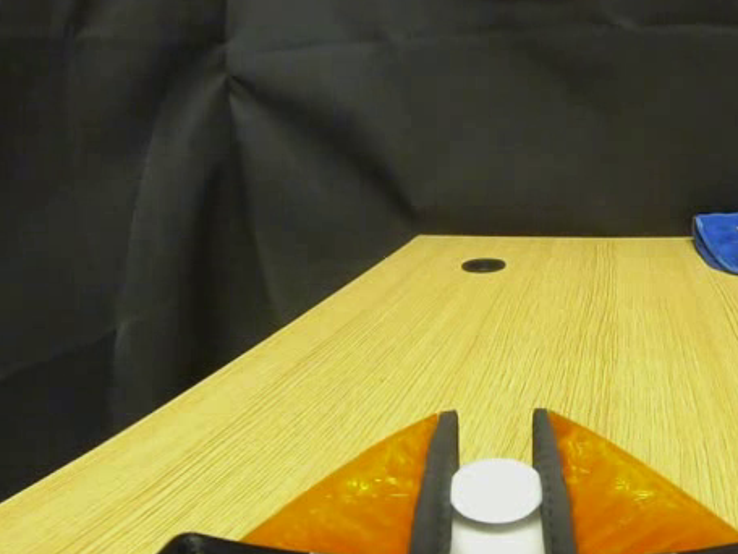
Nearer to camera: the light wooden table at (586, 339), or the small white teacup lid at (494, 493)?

small white teacup lid

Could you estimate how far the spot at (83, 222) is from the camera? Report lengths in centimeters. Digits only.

52.9

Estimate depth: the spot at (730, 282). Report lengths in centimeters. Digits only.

47.7

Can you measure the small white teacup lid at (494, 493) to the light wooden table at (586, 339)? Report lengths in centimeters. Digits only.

35.4

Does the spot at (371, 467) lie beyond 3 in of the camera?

Yes.

